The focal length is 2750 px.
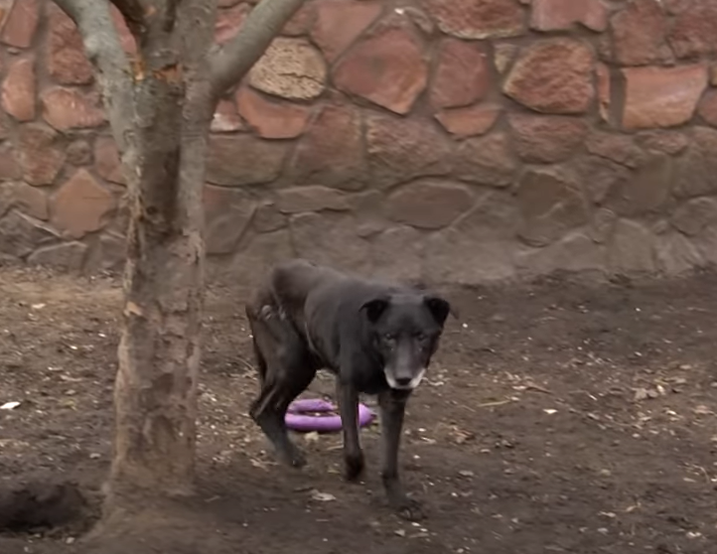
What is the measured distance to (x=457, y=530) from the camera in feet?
29.0

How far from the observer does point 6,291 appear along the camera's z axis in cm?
1450

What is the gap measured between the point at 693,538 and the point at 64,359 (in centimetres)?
439

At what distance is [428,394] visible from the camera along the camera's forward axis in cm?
1191

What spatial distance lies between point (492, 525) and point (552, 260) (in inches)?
236

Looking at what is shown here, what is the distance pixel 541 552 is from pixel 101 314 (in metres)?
5.66

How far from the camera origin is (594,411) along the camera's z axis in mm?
11591

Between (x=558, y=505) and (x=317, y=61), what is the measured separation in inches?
213

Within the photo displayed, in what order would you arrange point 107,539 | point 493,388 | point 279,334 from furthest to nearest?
point 493,388 > point 279,334 > point 107,539

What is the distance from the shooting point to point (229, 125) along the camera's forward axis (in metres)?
14.5

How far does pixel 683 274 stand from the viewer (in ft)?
49.4

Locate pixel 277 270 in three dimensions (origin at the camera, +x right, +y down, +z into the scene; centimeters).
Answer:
(-29, -2, 1002)

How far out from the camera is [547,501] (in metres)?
9.43

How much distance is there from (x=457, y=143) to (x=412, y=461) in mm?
4625

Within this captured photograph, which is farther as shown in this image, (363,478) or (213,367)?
(213,367)

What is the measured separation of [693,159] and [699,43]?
643 millimetres

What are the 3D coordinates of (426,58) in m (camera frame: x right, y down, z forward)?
(0.36, -1.15, 14.44)

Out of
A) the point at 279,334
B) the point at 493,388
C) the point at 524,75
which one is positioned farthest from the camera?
the point at 524,75

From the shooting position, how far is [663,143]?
14834 mm

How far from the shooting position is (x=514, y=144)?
574 inches

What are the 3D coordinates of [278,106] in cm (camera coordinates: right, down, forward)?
(-42, -89, 1445)

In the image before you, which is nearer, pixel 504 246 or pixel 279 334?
pixel 279 334

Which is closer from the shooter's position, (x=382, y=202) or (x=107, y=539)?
(x=107, y=539)
